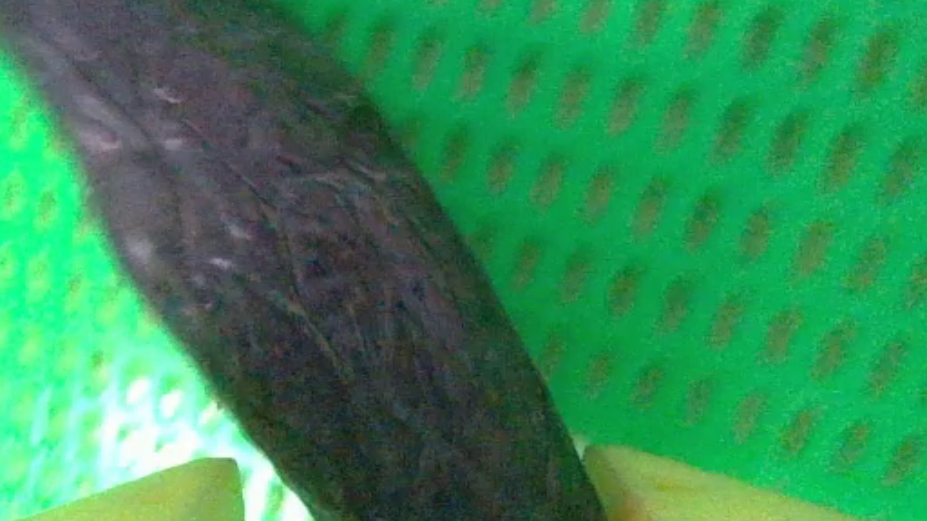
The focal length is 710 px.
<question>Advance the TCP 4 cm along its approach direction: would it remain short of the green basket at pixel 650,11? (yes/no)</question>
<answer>no</answer>
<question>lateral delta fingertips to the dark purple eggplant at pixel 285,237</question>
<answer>1.3 cm to the left</answer>
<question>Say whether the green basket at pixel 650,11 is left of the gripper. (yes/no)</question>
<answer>no</answer>
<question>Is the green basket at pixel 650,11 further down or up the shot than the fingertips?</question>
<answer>up</answer>
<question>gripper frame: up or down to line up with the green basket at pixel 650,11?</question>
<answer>up</answer>
